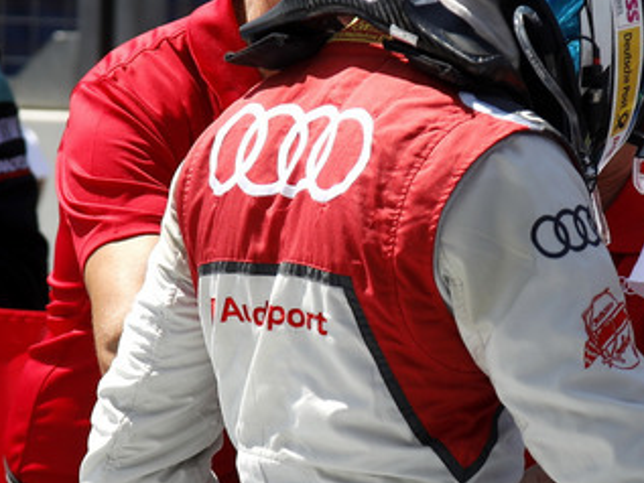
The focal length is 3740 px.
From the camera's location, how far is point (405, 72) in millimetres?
4117

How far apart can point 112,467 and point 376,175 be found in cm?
76

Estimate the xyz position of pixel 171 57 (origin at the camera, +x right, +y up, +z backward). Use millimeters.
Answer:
(-243, 298, -6086)

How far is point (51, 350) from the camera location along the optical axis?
606cm

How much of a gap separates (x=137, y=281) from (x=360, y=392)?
1608mm

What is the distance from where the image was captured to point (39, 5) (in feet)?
43.1

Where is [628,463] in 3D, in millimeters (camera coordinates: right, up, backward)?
(319, -232, -3888)

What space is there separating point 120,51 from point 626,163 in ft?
2.82

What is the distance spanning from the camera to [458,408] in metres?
4.06

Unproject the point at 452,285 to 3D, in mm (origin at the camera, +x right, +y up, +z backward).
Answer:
(136, -46, -3906)

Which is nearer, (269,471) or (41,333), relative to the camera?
(269,471)

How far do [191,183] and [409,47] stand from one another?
1.20 feet

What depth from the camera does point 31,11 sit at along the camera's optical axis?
13.2m

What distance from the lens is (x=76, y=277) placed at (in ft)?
19.8

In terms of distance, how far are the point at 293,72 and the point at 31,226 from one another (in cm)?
355

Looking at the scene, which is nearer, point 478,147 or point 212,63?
point 478,147

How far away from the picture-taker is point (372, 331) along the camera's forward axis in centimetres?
395

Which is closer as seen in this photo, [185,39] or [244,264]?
[244,264]

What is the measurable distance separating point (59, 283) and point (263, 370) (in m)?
2.03

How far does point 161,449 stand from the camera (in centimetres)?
452

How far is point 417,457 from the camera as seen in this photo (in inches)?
157
